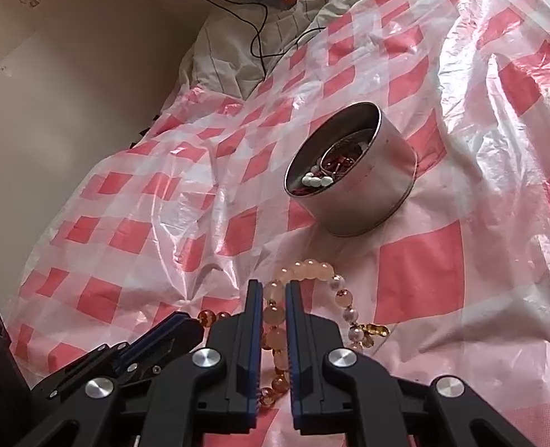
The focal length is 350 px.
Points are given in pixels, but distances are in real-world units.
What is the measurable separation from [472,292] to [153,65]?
3.844 ft

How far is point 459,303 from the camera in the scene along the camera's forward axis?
14.8 centimetres

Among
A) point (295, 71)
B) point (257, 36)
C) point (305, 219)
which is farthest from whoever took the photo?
point (257, 36)

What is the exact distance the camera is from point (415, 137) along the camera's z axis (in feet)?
0.825

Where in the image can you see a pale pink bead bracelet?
(318, 269)

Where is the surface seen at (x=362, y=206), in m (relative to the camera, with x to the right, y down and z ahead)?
(0.060, -0.011, 0.231)

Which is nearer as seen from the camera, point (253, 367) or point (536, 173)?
point (253, 367)

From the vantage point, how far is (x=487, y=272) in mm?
142

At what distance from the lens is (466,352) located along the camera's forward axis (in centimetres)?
12.9

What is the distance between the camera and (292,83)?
1.921 feet

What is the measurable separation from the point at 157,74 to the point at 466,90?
1.064 meters

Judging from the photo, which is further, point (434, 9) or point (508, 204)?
point (434, 9)

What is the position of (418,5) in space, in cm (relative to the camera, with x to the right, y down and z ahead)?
(20.1, -30.1, 37.9)

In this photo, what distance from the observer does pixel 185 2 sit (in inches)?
42.85

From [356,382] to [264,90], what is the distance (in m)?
0.719

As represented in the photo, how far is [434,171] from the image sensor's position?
212 mm

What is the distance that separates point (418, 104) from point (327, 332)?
0.817 feet

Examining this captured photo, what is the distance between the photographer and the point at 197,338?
20.2 cm
